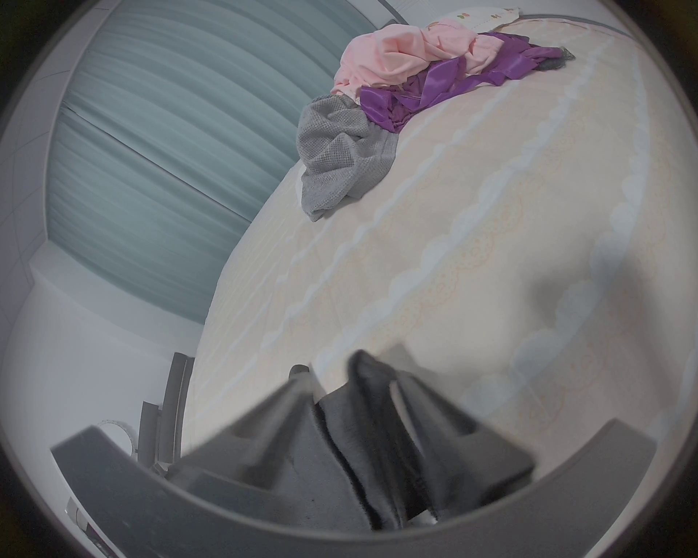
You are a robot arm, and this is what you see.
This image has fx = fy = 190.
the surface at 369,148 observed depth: 0.212 meters.
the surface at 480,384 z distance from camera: 0.067 meters.
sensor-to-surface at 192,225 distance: 1.220 meters.
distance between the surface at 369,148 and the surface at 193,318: 2.570 meters.
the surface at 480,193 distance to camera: 0.104 meters.
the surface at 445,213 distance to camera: 0.119 meters.
